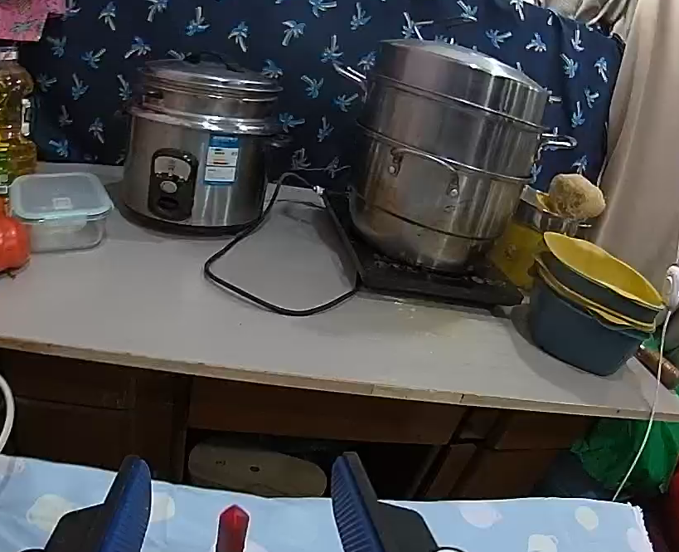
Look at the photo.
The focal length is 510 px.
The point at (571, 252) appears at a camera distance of 82 cm.
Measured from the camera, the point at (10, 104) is 66 cm away.
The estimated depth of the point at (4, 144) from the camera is 68 cm.
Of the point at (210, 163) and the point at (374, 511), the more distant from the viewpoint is the point at (210, 163).
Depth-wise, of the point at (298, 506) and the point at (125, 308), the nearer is the point at (298, 506).
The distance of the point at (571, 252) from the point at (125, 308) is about 71 cm.
